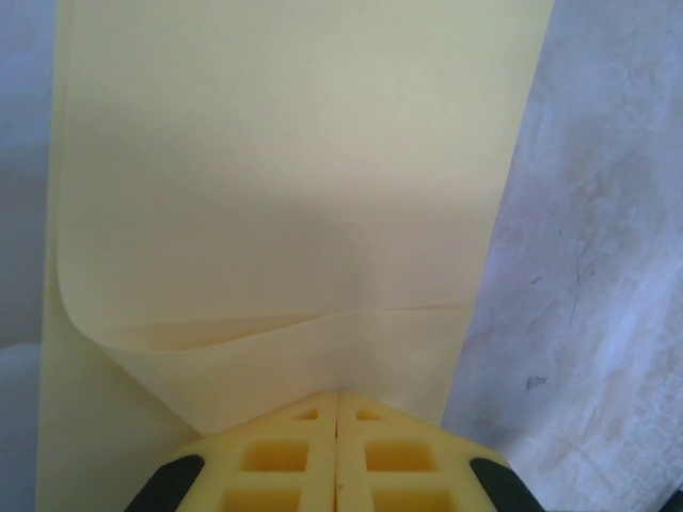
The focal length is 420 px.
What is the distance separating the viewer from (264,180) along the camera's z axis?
0.236ft

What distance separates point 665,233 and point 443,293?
0.149 m

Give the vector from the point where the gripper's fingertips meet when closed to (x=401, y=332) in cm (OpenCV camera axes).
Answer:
(1.5, -1.7, 0.7)

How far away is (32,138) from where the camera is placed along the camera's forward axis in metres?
0.051

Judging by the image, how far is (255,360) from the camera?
0.080 metres

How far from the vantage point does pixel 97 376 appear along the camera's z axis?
64 millimetres

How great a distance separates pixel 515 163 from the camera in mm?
109

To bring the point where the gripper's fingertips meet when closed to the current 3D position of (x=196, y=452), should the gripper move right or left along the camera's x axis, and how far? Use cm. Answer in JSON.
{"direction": "left", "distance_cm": 2.2}

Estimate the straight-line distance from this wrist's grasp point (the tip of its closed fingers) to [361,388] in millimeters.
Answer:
8

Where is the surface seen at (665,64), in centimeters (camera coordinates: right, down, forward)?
(11.5, -6.8, 14.4)

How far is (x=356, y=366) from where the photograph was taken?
3.77 inches

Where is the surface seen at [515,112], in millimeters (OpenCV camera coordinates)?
(45, -37, 104)

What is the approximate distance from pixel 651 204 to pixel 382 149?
0.148m

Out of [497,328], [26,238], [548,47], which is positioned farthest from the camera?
[497,328]

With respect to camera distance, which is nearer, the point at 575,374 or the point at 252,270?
the point at 252,270

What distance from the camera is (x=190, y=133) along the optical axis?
2.45 inches

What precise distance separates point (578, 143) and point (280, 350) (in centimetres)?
10.8

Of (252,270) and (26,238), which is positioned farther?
(252,270)

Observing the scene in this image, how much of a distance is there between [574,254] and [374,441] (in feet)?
0.358

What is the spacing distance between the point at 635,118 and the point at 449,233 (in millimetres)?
95

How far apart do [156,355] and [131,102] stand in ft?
0.129

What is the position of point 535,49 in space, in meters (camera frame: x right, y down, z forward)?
(0.049, -0.051, 0.102)

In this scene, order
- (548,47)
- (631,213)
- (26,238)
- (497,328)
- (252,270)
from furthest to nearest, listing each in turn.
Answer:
1. (631,213)
2. (497,328)
3. (548,47)
4. (252,270)
5. (26,238)

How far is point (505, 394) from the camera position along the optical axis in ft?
0.459

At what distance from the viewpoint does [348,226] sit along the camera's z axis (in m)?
0.084

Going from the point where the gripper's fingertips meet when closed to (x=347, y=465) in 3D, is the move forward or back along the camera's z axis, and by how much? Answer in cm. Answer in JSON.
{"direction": "back", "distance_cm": 3.2}

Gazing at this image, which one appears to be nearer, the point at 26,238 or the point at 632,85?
the point at 26,238
